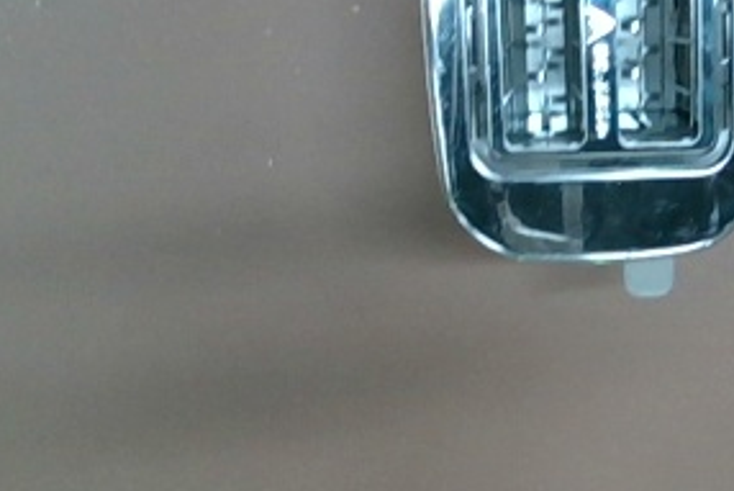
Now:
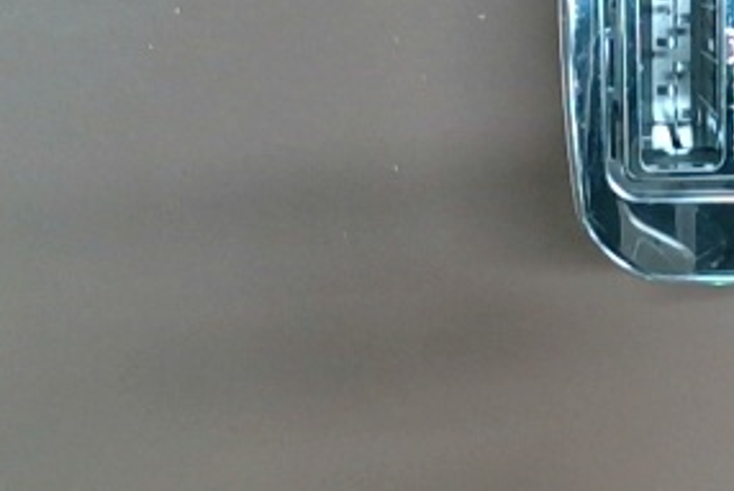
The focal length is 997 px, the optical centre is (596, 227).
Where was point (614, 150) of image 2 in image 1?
[478, 130]
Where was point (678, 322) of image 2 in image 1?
[559, 313]
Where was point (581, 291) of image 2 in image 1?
[461, 284]
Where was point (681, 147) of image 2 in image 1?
[549, 131]
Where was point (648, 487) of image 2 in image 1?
[533, 479]
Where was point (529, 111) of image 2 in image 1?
[405, 104]
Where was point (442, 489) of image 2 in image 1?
[325, 490]
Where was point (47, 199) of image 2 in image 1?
out of view
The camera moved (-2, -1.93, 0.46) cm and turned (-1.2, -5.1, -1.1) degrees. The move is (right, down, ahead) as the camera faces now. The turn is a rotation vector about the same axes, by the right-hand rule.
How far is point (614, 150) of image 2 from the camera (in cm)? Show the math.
Same point in image 1: (478, 130)
Lens distortion: small
With the camera's turn undone = (478, 130) rotated by (1.2, 5.1, 1.1) degrees = (569, 108)
Shift in x = 569 - 614 = -45 px
Pixels from centre = 569 - 596 = -27 px
Depth = (focal length * move right - pixels from centre * move ahead) / shift = (997 * (-2) - (-27) * 0.46) / (-45) = (-1994 - (-12.42)) / (-45) = -1981.58 / (-45) = 44.0 cm
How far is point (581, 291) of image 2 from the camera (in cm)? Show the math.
Same point in image 1: (461, 284)
Lens distortion: small
With the camera's turn undone = (461, 284) rotated by (1.2, 5.1, 1.1) degrees = (550, 261)
Shift in x = 550 - 581 = -31 px
Pixels from centre = 550 - 596 = -46 px
Depth = (focal length * move right - pixels from centre * move ahead) / shift = (997 * (-2) - (-46) * 0.46) / (-31) = (-1994 - (-21.16)) / (-31) = -1972.84 / (-31) = 63.6 cm
